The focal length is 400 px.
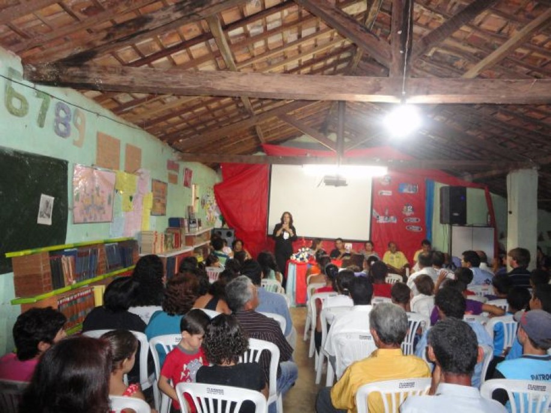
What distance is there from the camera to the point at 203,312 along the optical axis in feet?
7.47

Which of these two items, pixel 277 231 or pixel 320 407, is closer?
pixel 320 407

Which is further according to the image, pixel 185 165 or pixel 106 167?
pixel 185 165

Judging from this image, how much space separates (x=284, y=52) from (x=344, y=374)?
14.2ft

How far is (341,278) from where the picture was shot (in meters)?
3.86

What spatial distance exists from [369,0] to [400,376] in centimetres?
419

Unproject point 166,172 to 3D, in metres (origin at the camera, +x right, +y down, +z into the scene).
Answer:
(-1.88, -0.58, 6.86)

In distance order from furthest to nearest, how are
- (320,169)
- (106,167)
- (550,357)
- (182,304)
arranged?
(320,169)
(106,167)
(182,304)
(550,357)

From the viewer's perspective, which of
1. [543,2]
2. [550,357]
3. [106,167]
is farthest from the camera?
[106,167]

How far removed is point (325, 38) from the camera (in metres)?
5.35

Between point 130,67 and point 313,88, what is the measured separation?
5.49 ft

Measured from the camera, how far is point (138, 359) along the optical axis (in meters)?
2.60

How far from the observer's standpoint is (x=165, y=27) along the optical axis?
131 inches

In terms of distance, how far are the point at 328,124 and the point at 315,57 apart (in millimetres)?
3864

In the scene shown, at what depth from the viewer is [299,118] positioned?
28.7ft

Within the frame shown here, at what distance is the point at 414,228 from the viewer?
373 inches

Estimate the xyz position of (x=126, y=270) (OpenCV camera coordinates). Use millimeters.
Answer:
(-1801, 768, 4805)

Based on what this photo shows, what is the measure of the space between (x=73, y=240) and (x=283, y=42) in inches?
130

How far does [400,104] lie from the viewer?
154 inches

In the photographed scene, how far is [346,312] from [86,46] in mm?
3036

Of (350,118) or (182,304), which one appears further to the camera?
(350,118)

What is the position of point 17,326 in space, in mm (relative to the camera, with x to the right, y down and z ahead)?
(-1334, 623, 2064)

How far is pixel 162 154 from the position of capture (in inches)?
261
